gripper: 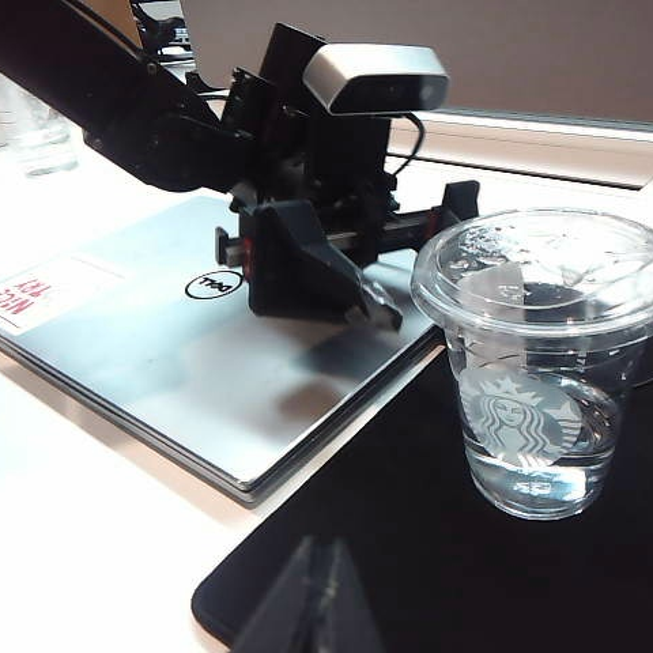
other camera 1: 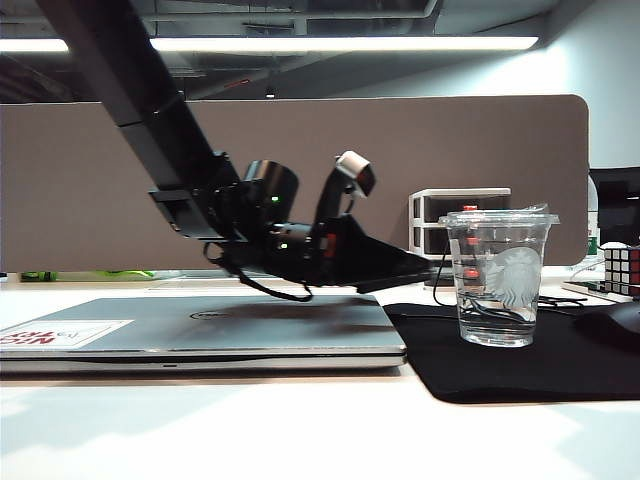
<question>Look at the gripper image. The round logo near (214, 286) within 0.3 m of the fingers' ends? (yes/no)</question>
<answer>no</answer>
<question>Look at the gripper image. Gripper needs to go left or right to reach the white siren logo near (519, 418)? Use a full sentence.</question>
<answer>The lateral correction needed for the white siren logo near (519, 418) is to the right.</answer>
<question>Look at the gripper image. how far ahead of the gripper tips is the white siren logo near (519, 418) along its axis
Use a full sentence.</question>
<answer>Only counting the approach direction, the white siren logo near (519, 418) is forward of the fingertip plane by 0.111 m.</answer>
